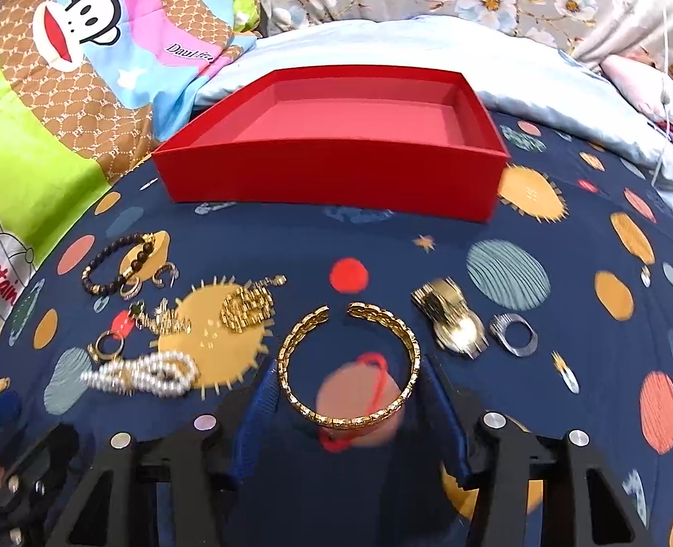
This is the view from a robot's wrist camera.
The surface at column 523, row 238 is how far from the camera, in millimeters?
164 millimeters

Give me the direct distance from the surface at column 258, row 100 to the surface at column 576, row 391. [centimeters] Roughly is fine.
40 centimeters

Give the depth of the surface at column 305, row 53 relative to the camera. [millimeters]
450 millimeters

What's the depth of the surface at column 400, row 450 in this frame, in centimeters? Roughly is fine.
10 centimeters

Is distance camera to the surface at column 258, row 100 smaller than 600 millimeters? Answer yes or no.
yes

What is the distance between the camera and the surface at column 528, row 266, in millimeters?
149 millimeters

